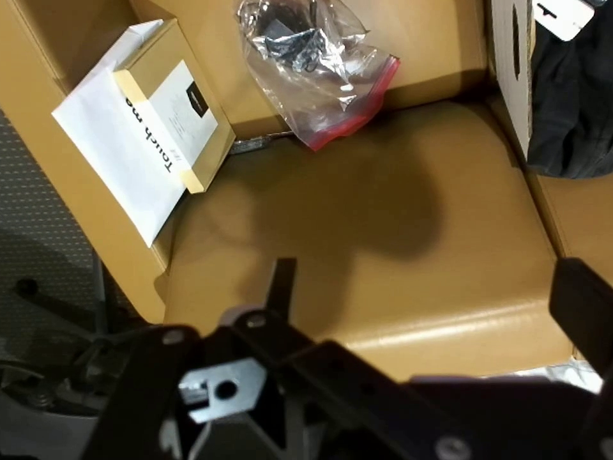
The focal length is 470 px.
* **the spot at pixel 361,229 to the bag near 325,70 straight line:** 10.0 inches
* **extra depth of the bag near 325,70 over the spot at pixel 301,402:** 24.9 inches
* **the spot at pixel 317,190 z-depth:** 30.4 inches
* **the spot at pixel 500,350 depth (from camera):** 22.7 inches
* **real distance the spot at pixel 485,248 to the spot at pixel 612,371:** 21.9 inches
